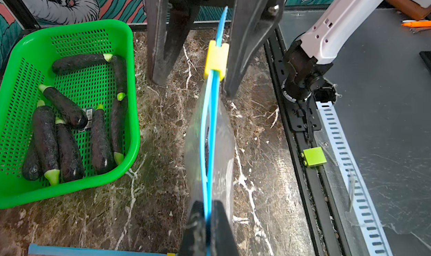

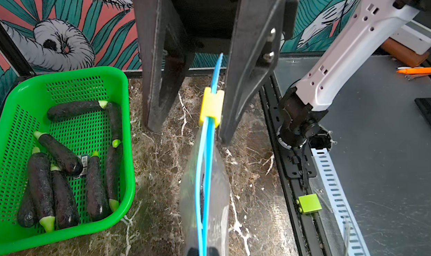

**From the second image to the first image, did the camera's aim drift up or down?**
Down

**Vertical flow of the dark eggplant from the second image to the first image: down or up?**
Up

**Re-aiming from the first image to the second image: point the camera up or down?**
Up

